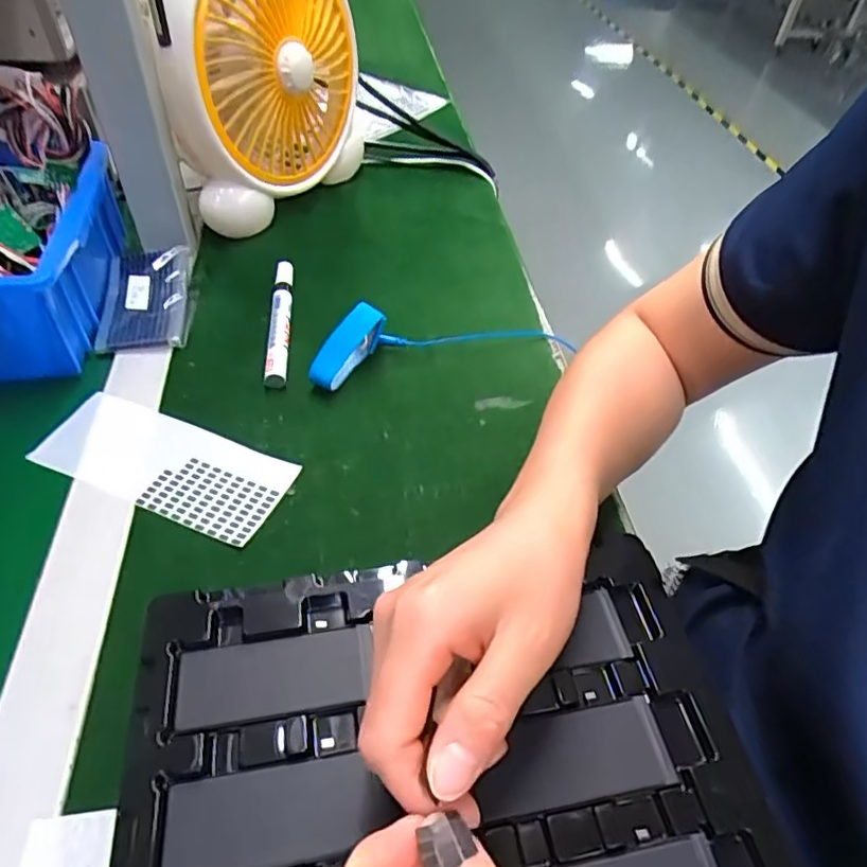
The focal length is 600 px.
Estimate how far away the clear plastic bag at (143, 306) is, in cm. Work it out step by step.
Edges: (143, 253), (143, 348)
True span across the view: about 7.6 cm
Apparent span = 348 - 253 = 95 px
Distance from the camera = focal length * true span / apparent span = 600 * 7.6 / 95 = 48.0 cm
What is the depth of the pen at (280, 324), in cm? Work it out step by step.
Edges: (285, 259), (274, 388)
True span across the view: about 10.2 cm
Apparent span = sqrt((285 - 274)^2 + (388 - 259)^2) = 129 px
Distance from the camera = focal length * true span / apparent span = 600 * 10.2 / 129 = 47.4 cm
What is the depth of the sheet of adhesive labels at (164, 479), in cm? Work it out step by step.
Edges: (57, 427), (274, 511)
True span across the view: about 14.8 cm
Apparent span = sqrt((274 - 57)^2 + (511 - 427)^2) = 233 px
Distance from the camera = focal length * true span / apparent span = 600 * 14.8 / 233 = 38.1 cm
